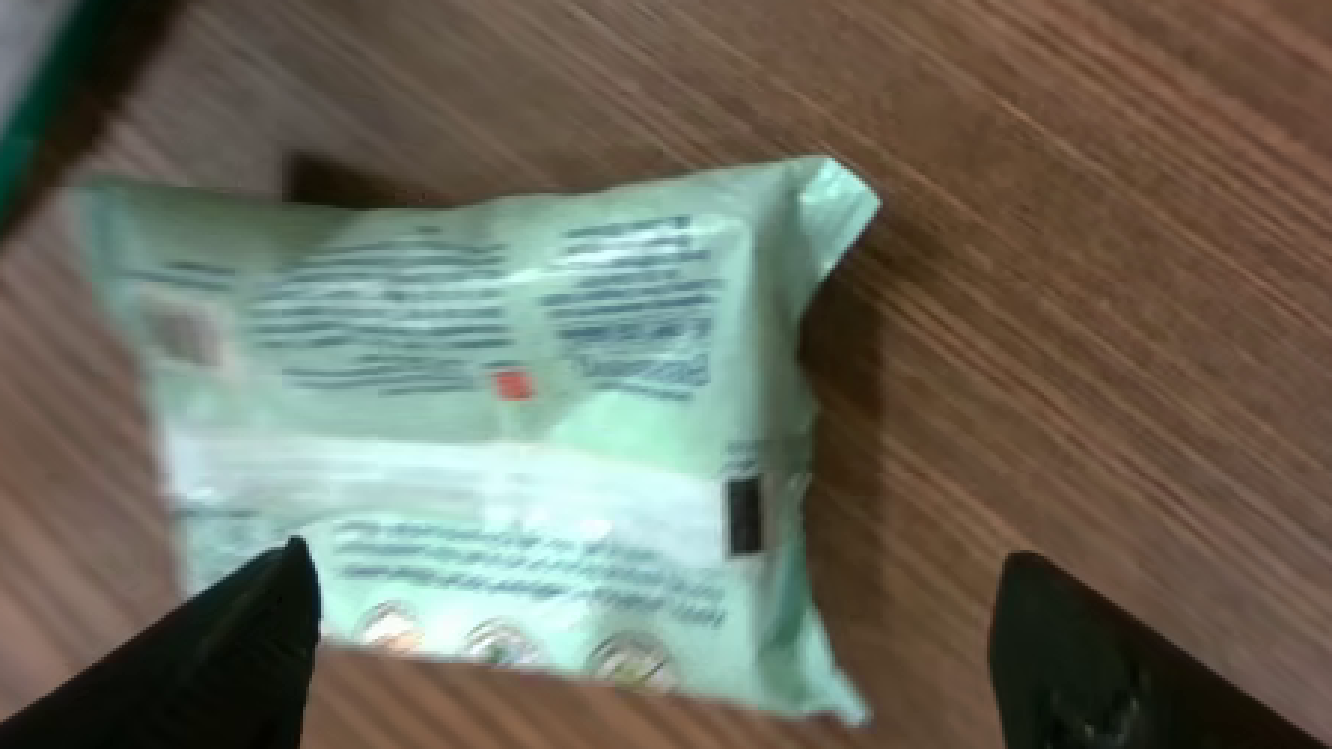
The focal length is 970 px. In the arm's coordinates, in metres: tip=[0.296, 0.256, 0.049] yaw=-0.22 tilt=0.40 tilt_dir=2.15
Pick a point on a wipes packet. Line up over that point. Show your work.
Wipes packet: at (480, 393)
Going straight down, the gripper lands at: (724, 480)
Offset right in the image ≈ -0.035 m
Offset up in the image ≈ 0.008 m
Image right, in the arm's axes = (cos(yaw), sin(yaw)) = (cos(-0.22), sin(-0.22)) = (0.976, -0.218)
Image up, in the arm's axes = (-sin(yaw), cos(yaw)) = (0.218, 0.976)
Move = offset right × image right + offset up × image up = -0.035 × (0.976, -0.218) + 0.008 × (0.218, 0.976) = (-0.032, 0.015) m
Target = tip + move = (0.296, 0.256) + (-0.032, 0.015) = (0.264, 0.271) m
Distance to move = √((-0.032)² + 0.015²) = 0.035 m
Already lined up (within 0.02 m)? 0.035 ≥ 0.02, so no
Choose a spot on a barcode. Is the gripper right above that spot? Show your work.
Barcode: at (182, 334)
Going straight down, the gripper lands at: (724, 480)
Offset right in the image ≈ -0.084 m
Offset up in the image ≈ 0.013 m
Image right, in the arm's axes = (cos(yaw), sin(yaw)) = (cos(-0.22), sin(-0.22)) = (0.976, -0.218)
Image up, in the arm's axes = (-sin(yaw), cos(yaw)) = (0.218, 0.976)
Move = offset right × image right + offset up × image up = -0.084 × (0.976, -0.218) + 0.013 × (0.218, 0.976) = (-0.079, 0.031) m
Target = tip + move = (0.296, 0.256) + (-0.079, 0.031) = (0.217, 0.287) m
Distance to move = √((-0.079)² + 0.031²) = 0.085 m
Lined up (within 0.02 m)? 0.085 ≥ 0.02, so no
